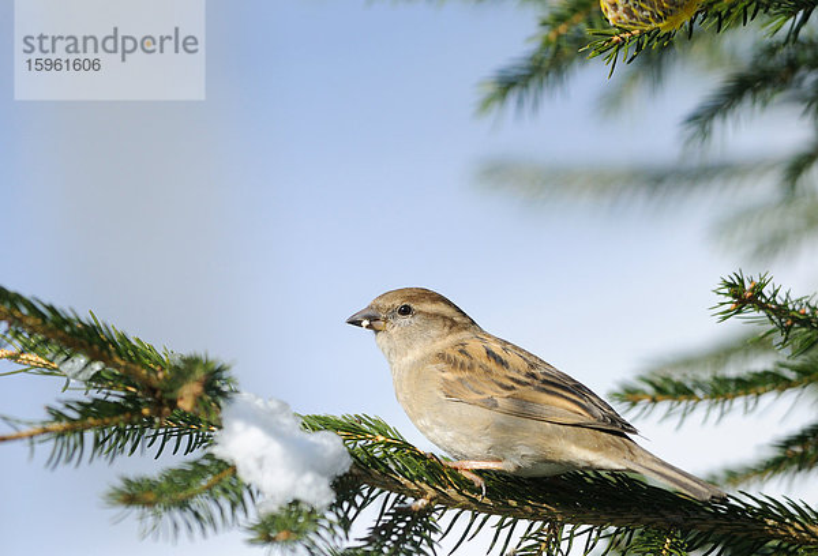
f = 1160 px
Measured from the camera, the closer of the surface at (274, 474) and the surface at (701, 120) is the surface at (274, 474).
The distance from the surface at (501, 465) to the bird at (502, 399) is 3.1 centimetres.
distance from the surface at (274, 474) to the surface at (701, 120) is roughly 21.5 centimetres
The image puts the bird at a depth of 41.8 centimetres.
